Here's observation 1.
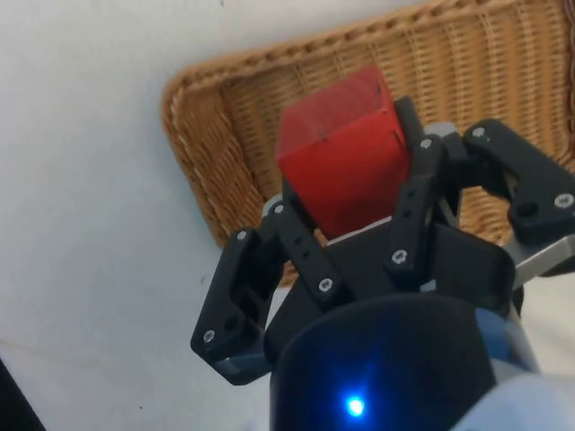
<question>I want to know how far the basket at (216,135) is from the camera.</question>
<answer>That's 38.5 cm.</answer>
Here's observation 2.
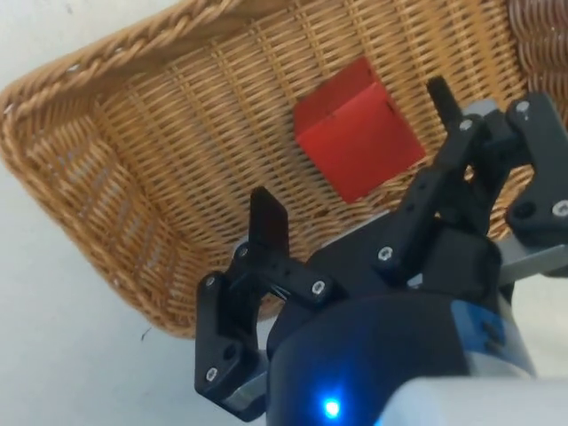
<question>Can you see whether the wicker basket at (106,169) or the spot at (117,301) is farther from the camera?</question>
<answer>Looks like the spot at (117,301).</answer>
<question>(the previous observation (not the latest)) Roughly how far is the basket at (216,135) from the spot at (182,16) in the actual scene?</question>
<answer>Just about 8.0 cm.</answer>
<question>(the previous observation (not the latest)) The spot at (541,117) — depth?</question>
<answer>40.1 cm.</answer>
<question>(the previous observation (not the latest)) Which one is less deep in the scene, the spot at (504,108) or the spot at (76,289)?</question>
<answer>The spot at (504,108).</answer>
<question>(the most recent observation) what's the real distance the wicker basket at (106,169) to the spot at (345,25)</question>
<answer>It's about 16.2 cm.</answer>
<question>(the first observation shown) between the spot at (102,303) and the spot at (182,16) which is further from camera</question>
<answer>The spot at (102,303), by depth.</answer>
